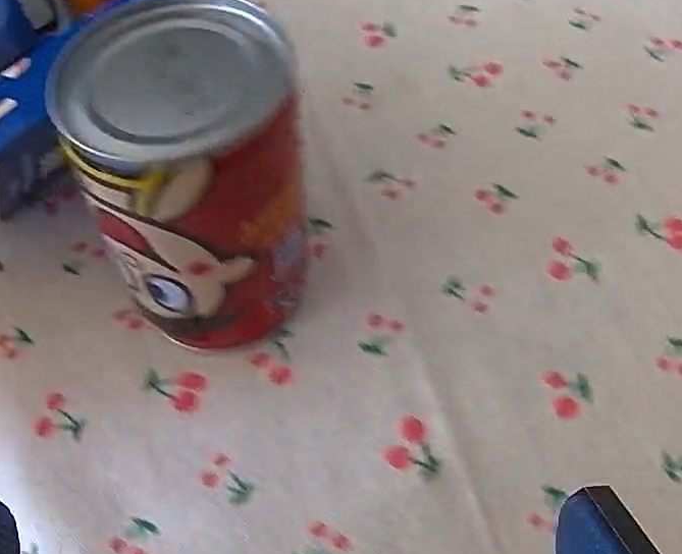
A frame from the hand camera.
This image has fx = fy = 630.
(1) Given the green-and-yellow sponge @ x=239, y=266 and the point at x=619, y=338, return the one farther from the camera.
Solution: The camera can't see the green-and-yellow sponge from here.
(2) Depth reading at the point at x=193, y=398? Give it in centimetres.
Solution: 19.8 centimetres
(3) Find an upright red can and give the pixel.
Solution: x=191, y=169
